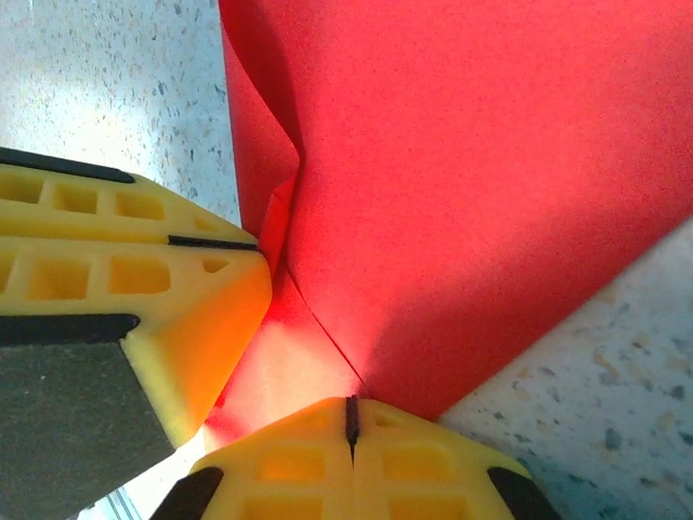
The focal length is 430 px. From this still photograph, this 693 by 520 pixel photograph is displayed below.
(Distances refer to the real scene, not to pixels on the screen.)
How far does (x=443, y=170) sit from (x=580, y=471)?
5.0cm

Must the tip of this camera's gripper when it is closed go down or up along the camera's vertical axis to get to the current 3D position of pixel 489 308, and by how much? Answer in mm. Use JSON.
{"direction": "up", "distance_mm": 28}

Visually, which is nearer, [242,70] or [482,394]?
[482,394]

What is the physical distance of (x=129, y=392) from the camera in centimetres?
7.0

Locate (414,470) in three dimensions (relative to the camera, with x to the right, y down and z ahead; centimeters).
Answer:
(1.1, 3.5, 7.1)

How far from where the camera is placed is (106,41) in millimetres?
172

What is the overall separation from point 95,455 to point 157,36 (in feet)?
0.417

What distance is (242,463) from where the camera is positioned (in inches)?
2.53

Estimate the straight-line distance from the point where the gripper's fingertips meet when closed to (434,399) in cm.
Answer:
2.3

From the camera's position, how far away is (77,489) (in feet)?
0.259

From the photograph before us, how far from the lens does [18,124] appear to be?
34.9cm

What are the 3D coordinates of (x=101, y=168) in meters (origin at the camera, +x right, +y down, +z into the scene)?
(-0.058, -0.022, 0.098)

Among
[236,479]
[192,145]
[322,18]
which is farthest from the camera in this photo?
[192,145]

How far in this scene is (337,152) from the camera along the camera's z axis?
0.277 ft

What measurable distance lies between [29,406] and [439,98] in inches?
3.11

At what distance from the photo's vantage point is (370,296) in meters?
0.085

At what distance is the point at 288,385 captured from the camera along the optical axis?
11.1 centimetres

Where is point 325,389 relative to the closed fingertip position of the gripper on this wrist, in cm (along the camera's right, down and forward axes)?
(-0.7, -0.5, 0.8)

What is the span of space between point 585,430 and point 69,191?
4.15 inches

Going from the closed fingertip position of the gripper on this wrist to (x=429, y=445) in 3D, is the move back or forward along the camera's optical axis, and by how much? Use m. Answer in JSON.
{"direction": "back", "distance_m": 0.023}

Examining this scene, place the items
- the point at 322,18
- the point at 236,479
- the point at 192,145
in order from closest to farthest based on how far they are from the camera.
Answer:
the point at 236,479 < the point at 322,18 < the point at 192,145

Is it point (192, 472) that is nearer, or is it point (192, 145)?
point (192, 472)

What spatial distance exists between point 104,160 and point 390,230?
17.7 cm

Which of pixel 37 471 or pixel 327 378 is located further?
pixel 327 378

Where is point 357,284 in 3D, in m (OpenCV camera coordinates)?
(0.002, 0.004, 0.087)

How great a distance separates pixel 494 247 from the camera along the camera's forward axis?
0.065 metres

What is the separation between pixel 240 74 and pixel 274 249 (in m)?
0.043
